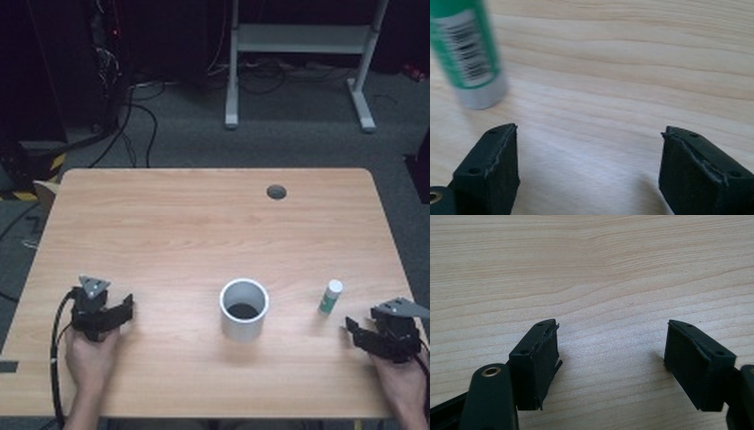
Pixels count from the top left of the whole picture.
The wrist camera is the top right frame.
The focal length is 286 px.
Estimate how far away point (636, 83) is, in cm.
13.8
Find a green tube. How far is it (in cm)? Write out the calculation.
Position in the image: (459, 42)
Edge pixels: (432, 49), (487, 18)
Span in the image = sqrt((487 - 432)**2 + (49 - 18)**2) = 63 px
Actual span ~ 2.3 cm
Depth = focal length * actual span / span in the image = 286 * 2.3 / 63 = 10.4 cm
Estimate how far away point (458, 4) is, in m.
0.088
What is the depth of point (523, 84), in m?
0.138
